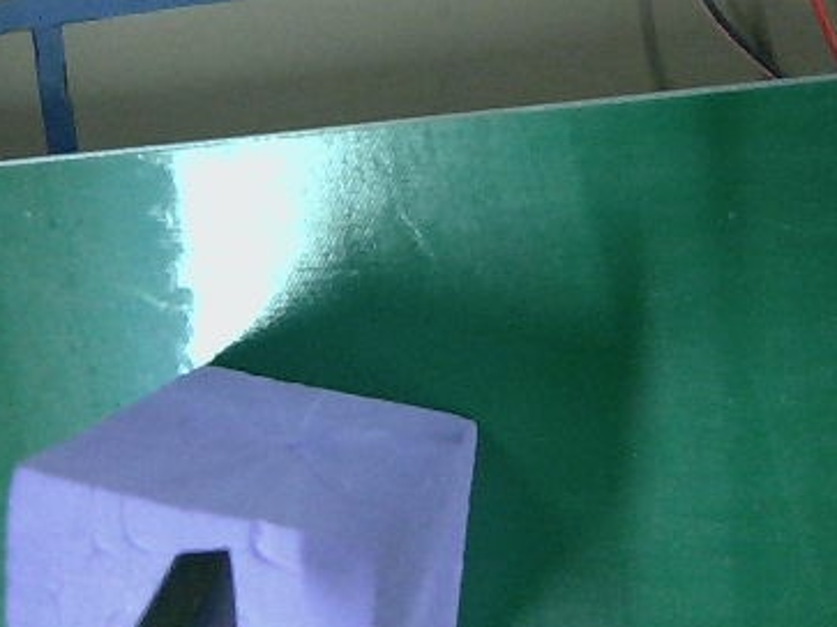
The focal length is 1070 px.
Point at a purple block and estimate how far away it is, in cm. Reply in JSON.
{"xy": [252, 561], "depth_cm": 16.0}
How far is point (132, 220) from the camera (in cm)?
21.5
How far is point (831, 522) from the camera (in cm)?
18.8
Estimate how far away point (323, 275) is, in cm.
20.6
